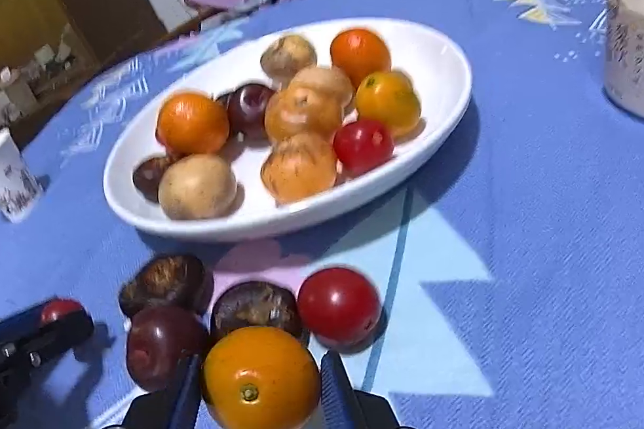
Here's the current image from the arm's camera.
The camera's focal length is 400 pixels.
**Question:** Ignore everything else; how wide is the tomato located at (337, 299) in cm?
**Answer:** 3.2

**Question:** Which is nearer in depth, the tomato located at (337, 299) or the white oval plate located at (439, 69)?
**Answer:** tomato

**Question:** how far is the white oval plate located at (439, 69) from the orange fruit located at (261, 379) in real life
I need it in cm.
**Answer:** 22.6

